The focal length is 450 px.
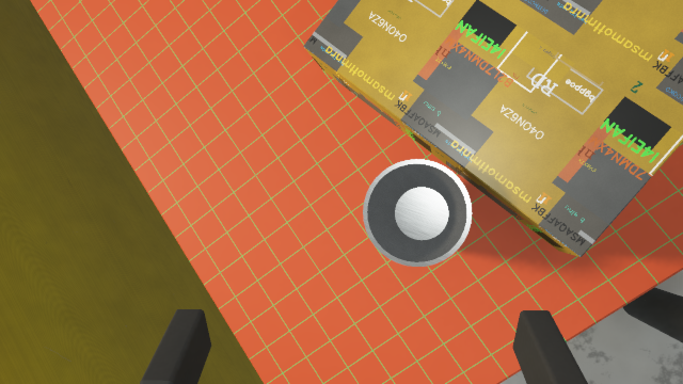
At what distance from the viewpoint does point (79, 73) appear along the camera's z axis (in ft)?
1.479

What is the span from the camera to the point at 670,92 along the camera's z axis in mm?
280

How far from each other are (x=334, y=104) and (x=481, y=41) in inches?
5.27

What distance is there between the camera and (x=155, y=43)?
0.433m

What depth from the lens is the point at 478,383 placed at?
1.152ft

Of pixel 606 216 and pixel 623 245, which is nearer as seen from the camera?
pixel 606 216

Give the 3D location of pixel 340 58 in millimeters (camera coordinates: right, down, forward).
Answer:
(0, -98, 329)

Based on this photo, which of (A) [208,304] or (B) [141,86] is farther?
(A) [208,304]

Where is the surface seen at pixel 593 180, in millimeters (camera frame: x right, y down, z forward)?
(162, -7, 287)

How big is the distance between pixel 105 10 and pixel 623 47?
456 mm

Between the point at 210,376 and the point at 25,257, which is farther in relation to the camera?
the point at 210,376

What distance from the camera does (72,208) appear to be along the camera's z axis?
60.6cm

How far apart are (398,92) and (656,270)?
0.230 meters

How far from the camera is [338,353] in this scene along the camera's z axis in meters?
0.377

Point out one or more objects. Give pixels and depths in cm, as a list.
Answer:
- cup [417,212]: 36.5 cm
- box [523,96]: 30.0 cm

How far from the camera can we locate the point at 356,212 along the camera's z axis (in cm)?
38.0

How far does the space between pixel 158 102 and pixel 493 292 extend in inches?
13.60

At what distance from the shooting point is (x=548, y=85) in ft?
0.973
